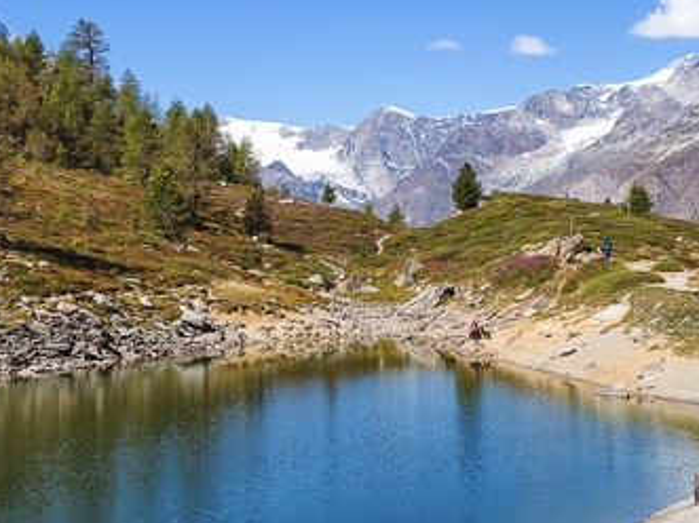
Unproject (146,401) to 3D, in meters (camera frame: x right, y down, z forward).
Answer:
(-15.49, 10.70, 66.60)

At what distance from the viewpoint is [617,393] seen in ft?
234

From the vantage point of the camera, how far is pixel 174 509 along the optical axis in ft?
129

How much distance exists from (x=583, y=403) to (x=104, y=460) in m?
36.4

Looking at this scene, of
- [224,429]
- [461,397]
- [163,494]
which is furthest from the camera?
[461,397]

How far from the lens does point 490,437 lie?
55904mm

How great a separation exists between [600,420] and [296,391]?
25.0 m

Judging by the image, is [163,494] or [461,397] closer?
[163,494]

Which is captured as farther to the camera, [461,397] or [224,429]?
[461,397]

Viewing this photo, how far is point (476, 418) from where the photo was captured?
206 feet

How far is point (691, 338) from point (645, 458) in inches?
1209

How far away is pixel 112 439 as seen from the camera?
5282 cm

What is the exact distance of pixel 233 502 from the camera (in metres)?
40.8

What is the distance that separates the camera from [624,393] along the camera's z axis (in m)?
71.2

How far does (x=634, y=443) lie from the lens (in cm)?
5359

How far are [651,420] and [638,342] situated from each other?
2224cm

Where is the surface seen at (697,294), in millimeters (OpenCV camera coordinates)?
(30198, 2867, 82933)

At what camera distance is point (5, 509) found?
38.0 metres

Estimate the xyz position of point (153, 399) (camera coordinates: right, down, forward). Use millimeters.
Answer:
(-15218, 10680, 67582)

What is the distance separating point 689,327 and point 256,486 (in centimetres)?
4827

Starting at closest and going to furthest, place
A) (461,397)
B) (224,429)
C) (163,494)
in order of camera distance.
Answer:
(163,494) → (224,429) → (461,397)

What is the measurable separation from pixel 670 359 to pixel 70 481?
51616 mm
